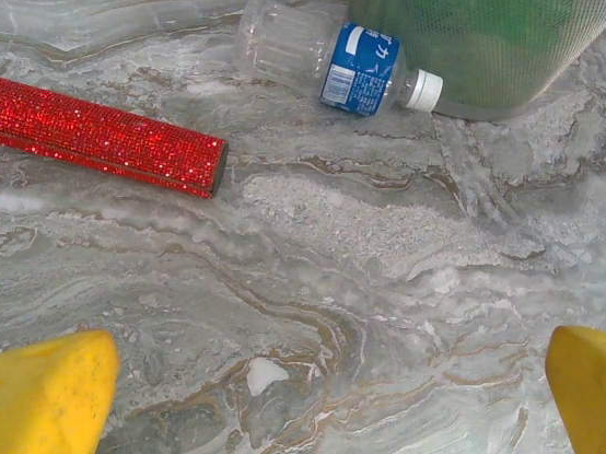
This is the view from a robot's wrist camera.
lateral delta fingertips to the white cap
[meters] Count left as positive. -0.077
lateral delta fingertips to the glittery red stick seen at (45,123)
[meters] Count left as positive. 0.163
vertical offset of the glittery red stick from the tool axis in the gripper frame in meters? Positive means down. -0.002
